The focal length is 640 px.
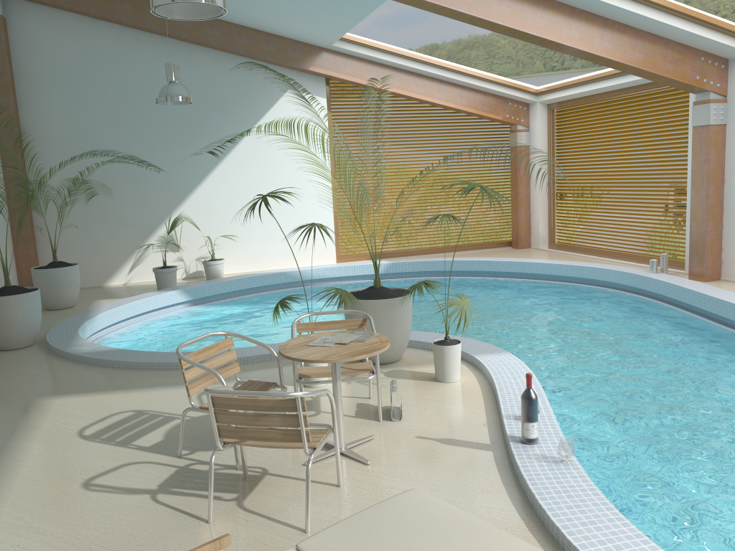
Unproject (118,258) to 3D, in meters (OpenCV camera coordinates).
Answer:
(-4.54, -0.31, 11.60)

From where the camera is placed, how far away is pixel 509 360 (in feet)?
18.4

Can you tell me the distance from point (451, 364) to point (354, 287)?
21.1ft

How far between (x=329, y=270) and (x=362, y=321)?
721cm

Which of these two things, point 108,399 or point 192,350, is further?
point 192,350

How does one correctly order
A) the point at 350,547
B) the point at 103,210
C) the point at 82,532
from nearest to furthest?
the point at 350,547 < the point at 82,532 < the point at 103,210

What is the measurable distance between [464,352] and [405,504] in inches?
136

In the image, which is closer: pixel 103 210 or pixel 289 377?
pixel 289 377

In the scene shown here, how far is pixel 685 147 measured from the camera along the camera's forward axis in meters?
10.2

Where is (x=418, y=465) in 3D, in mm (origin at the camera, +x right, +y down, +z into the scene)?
(308, 1156, 3875)

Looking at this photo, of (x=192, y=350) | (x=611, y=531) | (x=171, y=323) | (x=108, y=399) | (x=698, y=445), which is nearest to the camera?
(x=611, y=531)

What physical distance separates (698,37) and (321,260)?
24.5 feet

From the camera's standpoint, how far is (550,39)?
781cm

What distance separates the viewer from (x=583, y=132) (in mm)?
12480

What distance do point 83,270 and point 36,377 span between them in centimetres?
573

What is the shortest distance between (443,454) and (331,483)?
75cm

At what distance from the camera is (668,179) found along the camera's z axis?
416 inches

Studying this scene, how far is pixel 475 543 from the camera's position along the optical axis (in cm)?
227

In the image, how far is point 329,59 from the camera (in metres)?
12.0

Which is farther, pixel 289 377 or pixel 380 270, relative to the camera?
pixel 380 270

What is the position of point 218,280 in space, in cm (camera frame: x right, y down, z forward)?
(-259, 9, 1105)

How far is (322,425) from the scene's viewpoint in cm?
367

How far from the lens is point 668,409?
520 centimetres
